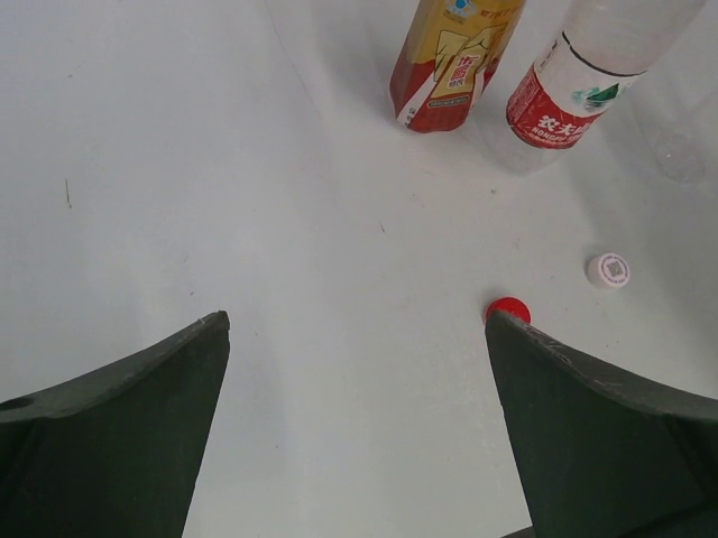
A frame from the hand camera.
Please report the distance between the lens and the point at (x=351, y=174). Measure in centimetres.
I'd say 36.0 cm.
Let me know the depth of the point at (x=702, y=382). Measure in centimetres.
The point at (x=702, y=382) sits about 34.5 cm away.
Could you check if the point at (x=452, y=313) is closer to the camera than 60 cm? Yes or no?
yes
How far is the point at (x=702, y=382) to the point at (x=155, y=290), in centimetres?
Best guess: 42.6 cm.
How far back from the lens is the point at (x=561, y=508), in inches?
That's 3.8 in.
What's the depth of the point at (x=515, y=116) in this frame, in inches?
Depth: 13.1 in.
